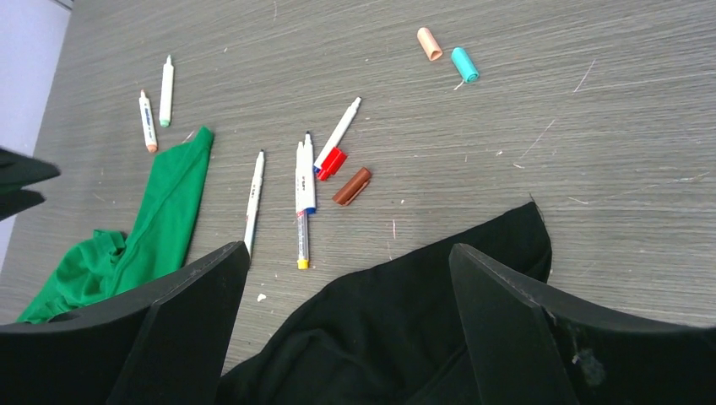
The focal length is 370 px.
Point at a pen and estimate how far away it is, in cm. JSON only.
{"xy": [351, 111], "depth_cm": 35.0}
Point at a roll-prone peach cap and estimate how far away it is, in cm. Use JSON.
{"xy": [428, 44], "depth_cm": 32.3}
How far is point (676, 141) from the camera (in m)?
0.23
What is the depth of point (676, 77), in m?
0.24
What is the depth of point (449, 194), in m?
0.30
